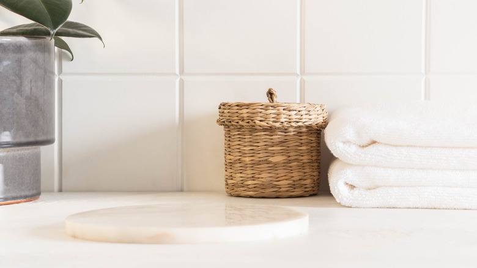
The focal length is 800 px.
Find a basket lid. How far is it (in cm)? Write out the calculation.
Position in the image: (272, 114)
Endpoints: (219, 113), (327, 115)
Apparent span = sqrt((327 - 219)^2 + (115 - 113)^2) = 108 px
Physical span ≈ 11.8 cm
Depth = focal length * physical span / apparent span = 800 * 11.8 / 108 = 87.4 cm
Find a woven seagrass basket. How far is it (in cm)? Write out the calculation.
Position in the image: (272, 147)
Endpoints: (224, 146), (320, 148)
Apparent span = sqrt((320 - 224)^2 + (148 - 146)^2) = 96 px
Physical span ≈ 10.6 cm
Depth = focal length * physical span / apparent span = 800 * 10.6 / 96 = 88.3 cm
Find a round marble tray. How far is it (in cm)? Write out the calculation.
Position in the image: (186, 223)
Endpoints: (65, 225), (307, 221)
Apparent span = sqrt((307 - 65)^2 + (225 - 221)^2) = 242 px
Physical span ≈ 20.8 cm
Depth = focal length * physical span / apparent span = 800 * 20.8 / 242 = 68.8 cm
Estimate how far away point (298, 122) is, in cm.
88.5
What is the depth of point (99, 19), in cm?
99.0
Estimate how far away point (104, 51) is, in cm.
99.0
